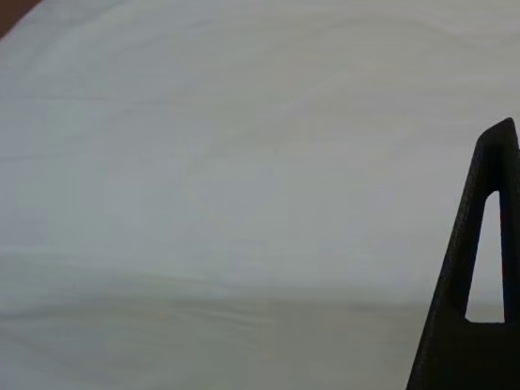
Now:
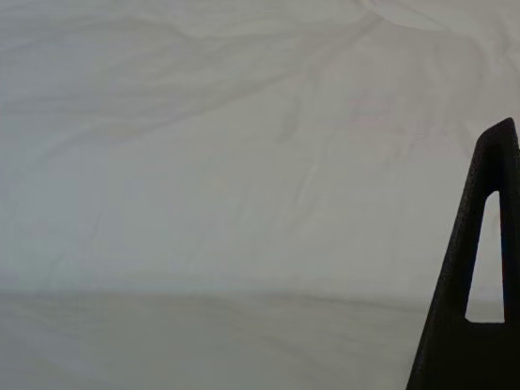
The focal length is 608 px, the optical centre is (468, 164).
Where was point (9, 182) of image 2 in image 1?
[349, 189]
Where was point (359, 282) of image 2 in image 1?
out of view
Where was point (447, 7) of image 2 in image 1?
out of view
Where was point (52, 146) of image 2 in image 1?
[378, 151]
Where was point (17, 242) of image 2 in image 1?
[380, 254]
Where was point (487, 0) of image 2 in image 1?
out of view
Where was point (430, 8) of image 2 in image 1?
out of view
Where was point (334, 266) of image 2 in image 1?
out of view
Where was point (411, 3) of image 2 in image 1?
out of view
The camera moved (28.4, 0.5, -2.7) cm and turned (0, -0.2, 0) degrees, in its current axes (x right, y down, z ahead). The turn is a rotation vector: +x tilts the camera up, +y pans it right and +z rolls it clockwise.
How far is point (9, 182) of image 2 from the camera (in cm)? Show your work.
Same point in image 1: (349, 189)
Lens distortion: too large to triangulate
Depth by eye ≈ 48.7 cm
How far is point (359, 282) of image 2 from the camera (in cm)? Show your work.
Same point in image 1: out of view, so can't triangulate
Depth by eye ≈ 43.4 cm
